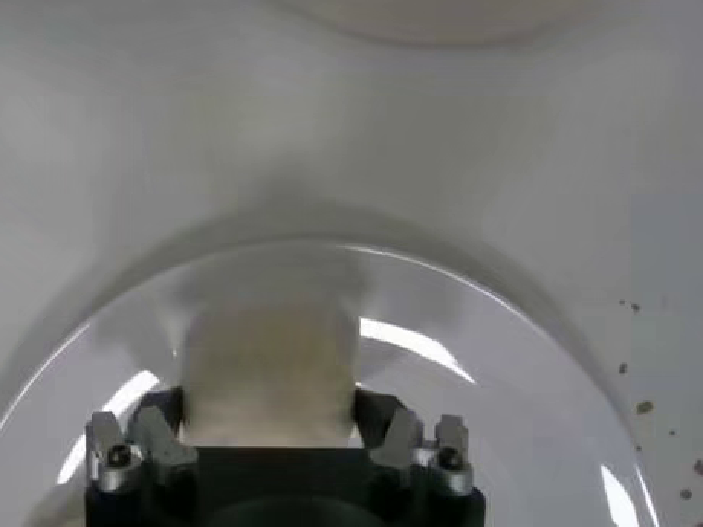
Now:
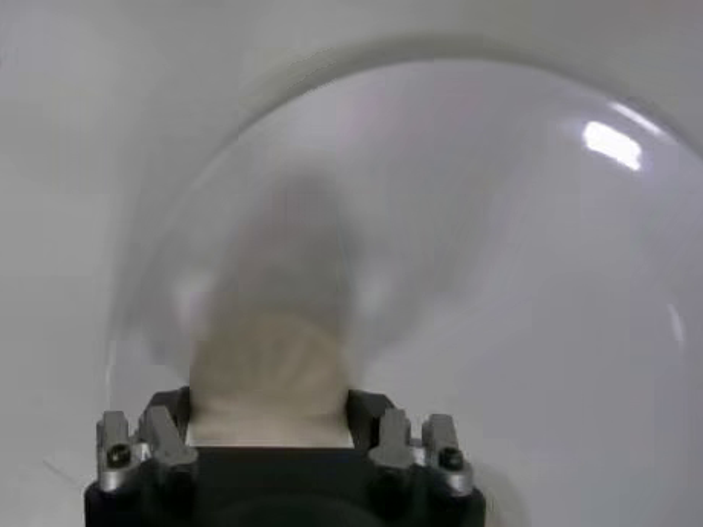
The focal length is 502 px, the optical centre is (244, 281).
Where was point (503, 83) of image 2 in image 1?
[332, 254]
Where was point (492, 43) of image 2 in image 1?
[331, 200]
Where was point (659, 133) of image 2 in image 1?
[490, 292]
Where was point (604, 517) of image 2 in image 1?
out of view
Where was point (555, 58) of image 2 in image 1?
[394, 210]
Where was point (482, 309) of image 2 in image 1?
hidden
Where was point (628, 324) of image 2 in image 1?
[493, 472]
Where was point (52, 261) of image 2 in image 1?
out of view
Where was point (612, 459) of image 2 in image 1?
out of view
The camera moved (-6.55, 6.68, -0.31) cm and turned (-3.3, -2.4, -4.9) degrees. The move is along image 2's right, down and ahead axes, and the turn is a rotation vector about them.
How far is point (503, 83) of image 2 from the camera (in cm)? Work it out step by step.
Same point in image 1: (332, 254)
Lens distortion: small
Corrected for the turn = (332, 254) rotated by (3.3, 2.4, 4.9) degrees = (358, 233)
Disparity in y = 233 - 83 = 150 px
Pixels from centre = 233 - 281 = -48 px
Depth = (focal length · move down - pixels from centre · move ahead) / disparity = (502 · 6.68 - (-48) · (-0.31)) / 150 = (3353.36 - 14.88) / 150 = 3338.48 / 150 = 22.3 cm
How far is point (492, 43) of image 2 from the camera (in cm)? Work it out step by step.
Same point in image 1: (331, 200)
Lens distortion: small
Corrected for the turn = (331, 200) rotated by (3.3, 2.4, 4.9) degrees = (362, 178)
Disparity in y = 178 - 43 = 135 px
Pixels from centre = 178 - 281 = -103 px
Depth = (focal length · move down - pixels from centre · move ahead) / disparity = (502 · 6.68 - (-103) · (-0.31)) / 135 = (3353.36 - 31.93) / 135 = 3321.43 / 135 = 24.6 cm
